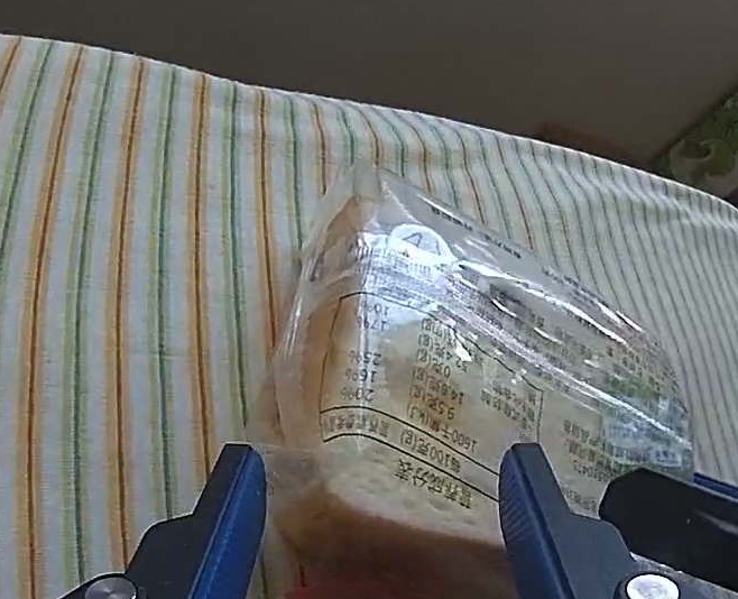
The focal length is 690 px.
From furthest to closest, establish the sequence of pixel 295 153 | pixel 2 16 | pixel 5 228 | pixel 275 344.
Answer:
pixel 2 16 > pixel 295 153 > pixel 275 344 > pixel 5 228

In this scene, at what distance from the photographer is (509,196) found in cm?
24.0

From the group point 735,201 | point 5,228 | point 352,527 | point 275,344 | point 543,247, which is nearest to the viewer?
point 352,527

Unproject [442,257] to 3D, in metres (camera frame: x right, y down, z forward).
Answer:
(0.016, -0.009, 0.151)

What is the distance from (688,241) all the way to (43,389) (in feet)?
0.895

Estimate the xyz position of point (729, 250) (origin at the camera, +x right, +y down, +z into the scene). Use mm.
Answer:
(180, -24, 311)

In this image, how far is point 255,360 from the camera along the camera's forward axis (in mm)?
161

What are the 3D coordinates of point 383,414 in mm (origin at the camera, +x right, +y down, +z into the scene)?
(2, 21, 122)

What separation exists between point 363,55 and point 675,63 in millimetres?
392

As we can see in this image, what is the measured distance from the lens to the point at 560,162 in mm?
273

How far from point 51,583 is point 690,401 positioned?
0.220 metres

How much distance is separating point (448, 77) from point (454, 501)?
0.631 metres

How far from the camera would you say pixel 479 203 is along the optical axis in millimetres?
230

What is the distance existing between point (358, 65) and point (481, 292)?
0.551 meters

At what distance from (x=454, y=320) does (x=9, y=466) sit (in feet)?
0.310

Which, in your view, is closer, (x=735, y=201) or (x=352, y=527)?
(x=352, y=527)

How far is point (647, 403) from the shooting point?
6.62 inches

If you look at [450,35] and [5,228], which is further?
[450,35]

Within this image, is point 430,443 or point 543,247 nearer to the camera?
point 430,443

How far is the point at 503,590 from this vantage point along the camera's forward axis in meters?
0.138

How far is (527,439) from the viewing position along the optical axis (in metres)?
0.134

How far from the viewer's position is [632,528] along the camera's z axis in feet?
0.442

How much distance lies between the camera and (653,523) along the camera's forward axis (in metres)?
0.132
